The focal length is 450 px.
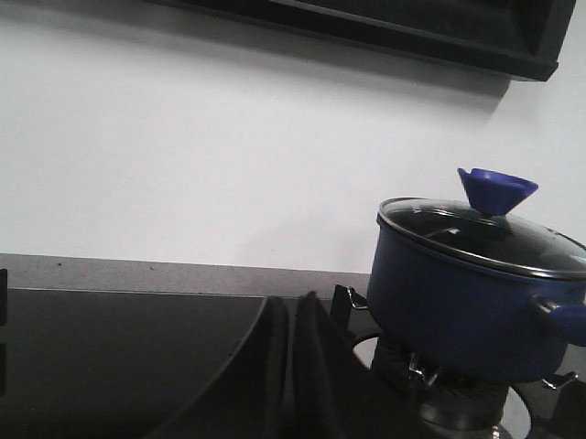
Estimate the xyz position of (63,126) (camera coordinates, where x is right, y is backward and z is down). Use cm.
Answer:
(-25.2, -49.9, -8.2)

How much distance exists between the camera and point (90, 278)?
49.1 centimetres

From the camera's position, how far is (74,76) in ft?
1.607

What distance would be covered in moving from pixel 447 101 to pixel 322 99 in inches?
7.08

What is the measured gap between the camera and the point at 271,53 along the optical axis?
543 millimetres

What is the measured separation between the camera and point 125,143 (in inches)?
20.54

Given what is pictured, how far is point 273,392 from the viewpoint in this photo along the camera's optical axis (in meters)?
0.071

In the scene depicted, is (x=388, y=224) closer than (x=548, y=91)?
Yes

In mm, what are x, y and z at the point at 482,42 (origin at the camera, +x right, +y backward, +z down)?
(226, -547, -191)

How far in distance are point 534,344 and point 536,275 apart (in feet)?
0.165

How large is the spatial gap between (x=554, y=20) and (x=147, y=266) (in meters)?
0.568

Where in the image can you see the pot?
(462, 303)

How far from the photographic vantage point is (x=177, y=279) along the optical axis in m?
0.524

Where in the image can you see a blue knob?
(494, 189)

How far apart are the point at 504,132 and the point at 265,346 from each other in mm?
663

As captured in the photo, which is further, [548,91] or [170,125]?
[548,91]

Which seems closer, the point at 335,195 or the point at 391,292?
the point at 391,292

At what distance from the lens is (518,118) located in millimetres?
657

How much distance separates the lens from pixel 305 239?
24.35 inches
